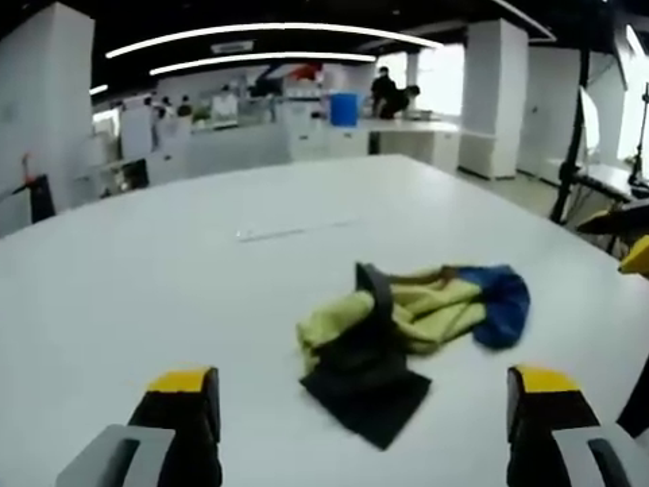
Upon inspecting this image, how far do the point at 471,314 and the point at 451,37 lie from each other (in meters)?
5.554

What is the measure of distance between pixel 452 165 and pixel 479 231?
287.9 centimetres

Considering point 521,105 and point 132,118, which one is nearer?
point 132,118

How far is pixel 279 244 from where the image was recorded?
53.4cm

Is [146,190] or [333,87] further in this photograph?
[333,87]

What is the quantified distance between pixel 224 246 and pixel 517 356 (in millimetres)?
517

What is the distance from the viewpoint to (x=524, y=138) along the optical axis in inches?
142.60

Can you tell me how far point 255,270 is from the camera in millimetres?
460

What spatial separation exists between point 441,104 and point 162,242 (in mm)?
5263

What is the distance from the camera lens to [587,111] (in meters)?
0.477

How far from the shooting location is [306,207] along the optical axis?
2.261ft

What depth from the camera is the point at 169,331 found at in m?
0.338

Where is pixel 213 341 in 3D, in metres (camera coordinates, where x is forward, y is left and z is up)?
(0.322, 0.140, -0.119)

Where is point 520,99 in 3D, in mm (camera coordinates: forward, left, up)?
(3134, -2824, 2215)

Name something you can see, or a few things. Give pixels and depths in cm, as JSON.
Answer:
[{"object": "crumpled garment", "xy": [410, 331], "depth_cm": 28.1}]

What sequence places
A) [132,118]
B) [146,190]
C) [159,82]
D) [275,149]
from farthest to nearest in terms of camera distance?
[159,82] → [132,118] → [275,149] → [146,190]

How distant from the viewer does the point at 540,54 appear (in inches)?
109.73

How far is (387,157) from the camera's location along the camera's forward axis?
46.35 inches
